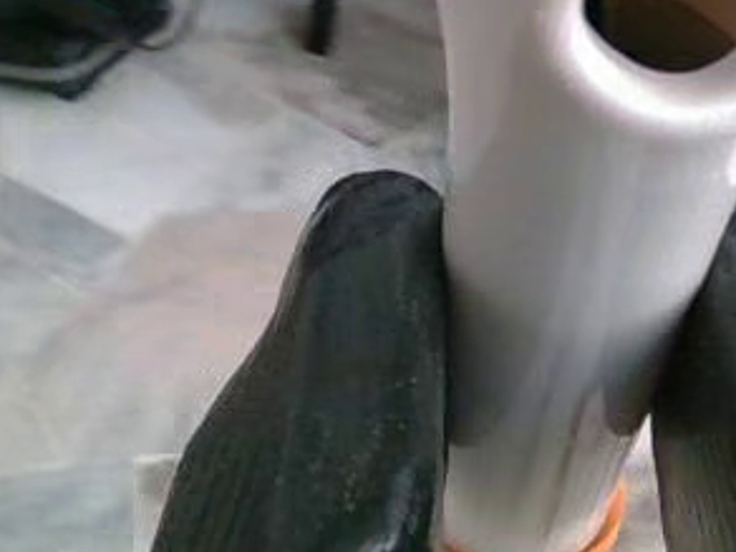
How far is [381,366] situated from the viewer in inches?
2.68

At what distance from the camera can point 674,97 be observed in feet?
0.203

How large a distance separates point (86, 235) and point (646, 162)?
1147mm

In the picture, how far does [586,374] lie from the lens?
0.268 ft

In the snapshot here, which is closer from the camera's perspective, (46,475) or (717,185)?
(717,185)

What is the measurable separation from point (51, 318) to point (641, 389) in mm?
1056

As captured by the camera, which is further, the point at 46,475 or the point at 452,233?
the point at 46,475

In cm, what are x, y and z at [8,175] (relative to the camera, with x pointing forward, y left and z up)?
(121.1, 40.7, 11.7)

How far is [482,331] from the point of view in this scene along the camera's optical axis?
3.22 inches

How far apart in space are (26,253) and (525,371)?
1.117 metres

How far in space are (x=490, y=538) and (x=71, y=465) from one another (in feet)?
3.059

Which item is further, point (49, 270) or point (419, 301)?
point (49, 270)

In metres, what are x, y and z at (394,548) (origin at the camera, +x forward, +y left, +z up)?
(0.061, -0.002, -0.015)

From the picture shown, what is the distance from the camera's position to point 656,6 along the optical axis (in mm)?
66

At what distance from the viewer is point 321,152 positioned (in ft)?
4.313

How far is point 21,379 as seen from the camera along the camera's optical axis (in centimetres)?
103.3

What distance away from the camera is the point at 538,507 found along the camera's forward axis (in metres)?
0.099

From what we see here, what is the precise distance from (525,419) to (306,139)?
1256 millimetres

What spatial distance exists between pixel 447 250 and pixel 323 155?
124.2cm

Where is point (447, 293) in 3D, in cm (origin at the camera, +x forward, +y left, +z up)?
(8.3, -0.6, -0.1)

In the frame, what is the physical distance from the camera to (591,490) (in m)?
0.097
